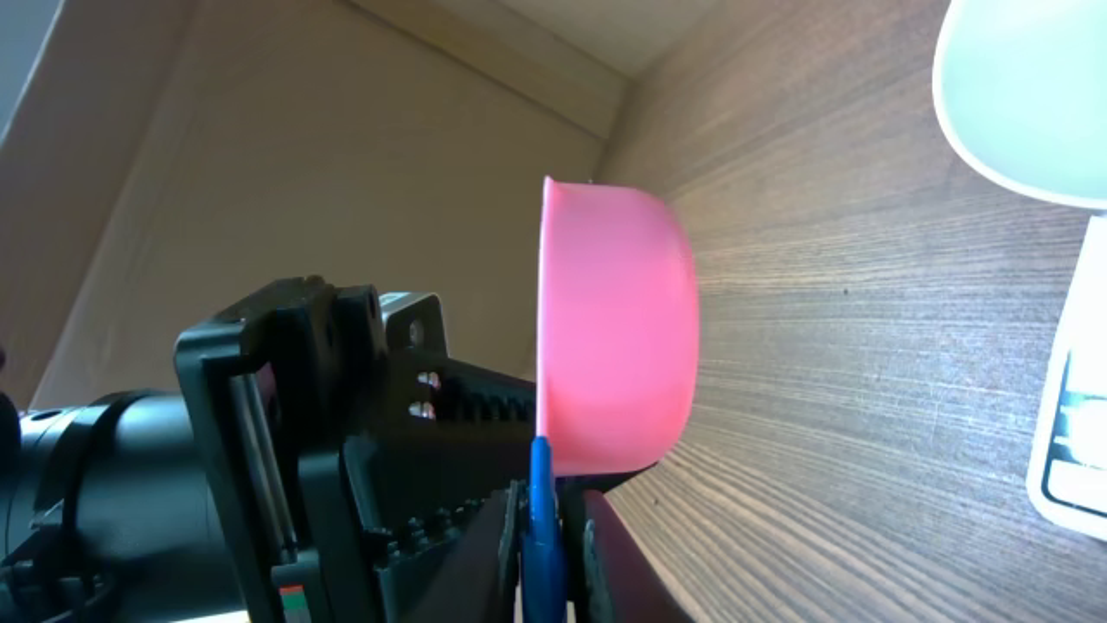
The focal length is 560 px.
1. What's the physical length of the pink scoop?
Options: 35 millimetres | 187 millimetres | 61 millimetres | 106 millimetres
61 millimetres
